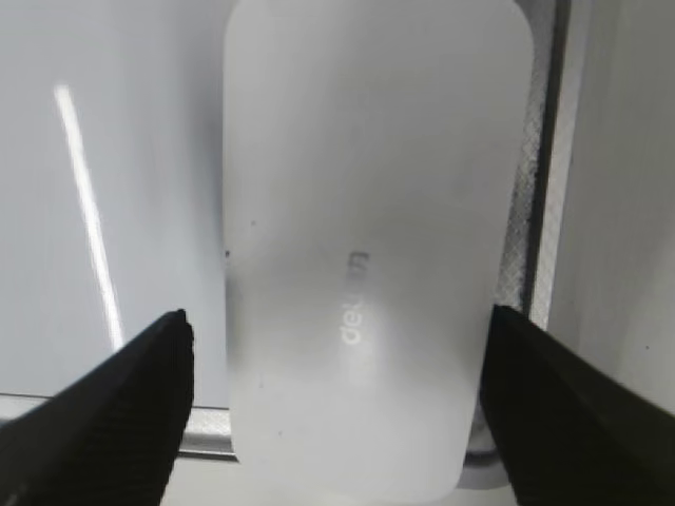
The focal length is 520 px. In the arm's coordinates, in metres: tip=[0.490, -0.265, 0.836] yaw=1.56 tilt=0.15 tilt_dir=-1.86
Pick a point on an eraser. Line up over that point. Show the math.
Eraser: pixel (368, 242)
Spot straight below the gripper: (334, 342)
Gap right in the picture ≈ 0.007 m
Gap up in the picture ≈ 0.027 m
Picture right, in the arm's axes = (cos(yaw), sin(yaw)) = (cos(1.56), sin(1.56)) = (0.011, 1.000)
Picture up, in the arm's axes = (-sin(yaw), cos(yaw)) = (-1.000, 0.011)
Move = gap right × picture right + gap up × picture up = 0.007 × (0.011, 1.000) + 0.027 × (-1.000, 0.011) = (-0.027, 0.007) m
Target = tip + move = (0.490, -0.265) + (-0.027, 0.007) = (0.463, -0.258) m
Length of the move = √((-0.027)² + 0.007²) = 0.028 m
Lined up to begin with (within 0.02 m)? 0.028 ≥ 0.02, so no
